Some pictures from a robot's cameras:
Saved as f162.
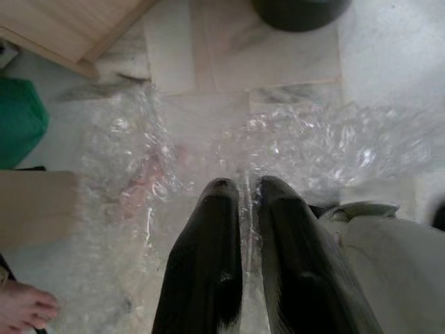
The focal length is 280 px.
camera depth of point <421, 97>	56.5 cm
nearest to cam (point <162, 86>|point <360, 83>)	point <360, 83>
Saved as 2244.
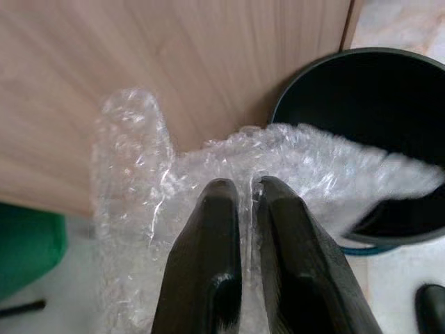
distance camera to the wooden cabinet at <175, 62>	31.7 cm
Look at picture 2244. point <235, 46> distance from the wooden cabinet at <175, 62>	7.6 cm
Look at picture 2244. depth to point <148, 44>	28.4 cm
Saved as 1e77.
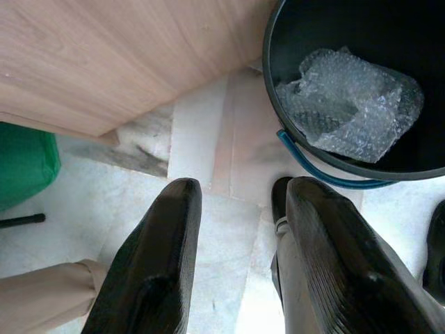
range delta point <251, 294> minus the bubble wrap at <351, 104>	10.9 cm
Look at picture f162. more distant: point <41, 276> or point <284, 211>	point <41, 276>
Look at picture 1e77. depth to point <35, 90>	37.7 cm
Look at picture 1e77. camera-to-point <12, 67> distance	32.4 cm
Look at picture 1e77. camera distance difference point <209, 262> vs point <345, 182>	24.5 cm
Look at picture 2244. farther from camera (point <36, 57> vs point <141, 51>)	point <141, 51>
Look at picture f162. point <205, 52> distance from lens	67.2 cm
